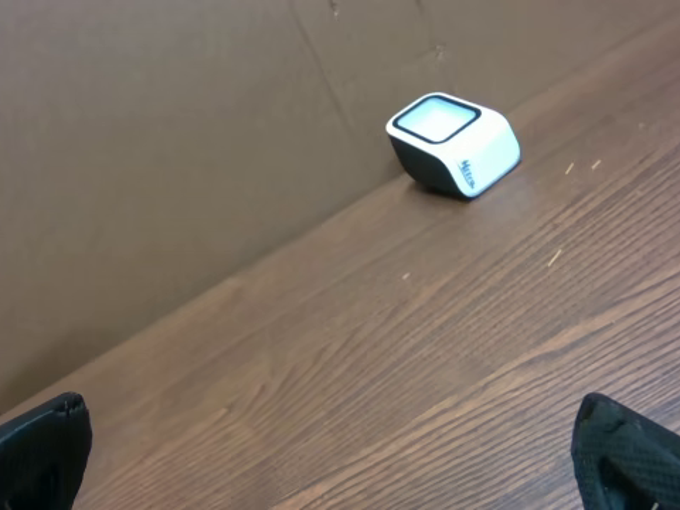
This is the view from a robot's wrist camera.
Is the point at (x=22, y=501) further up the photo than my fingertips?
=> No
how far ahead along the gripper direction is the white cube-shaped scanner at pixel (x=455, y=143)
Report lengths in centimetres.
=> 40.7 centimeters
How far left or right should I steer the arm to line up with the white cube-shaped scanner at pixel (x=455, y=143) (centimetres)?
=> Right: 13.5 centimeters
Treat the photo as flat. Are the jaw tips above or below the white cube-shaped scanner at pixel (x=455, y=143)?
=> Below
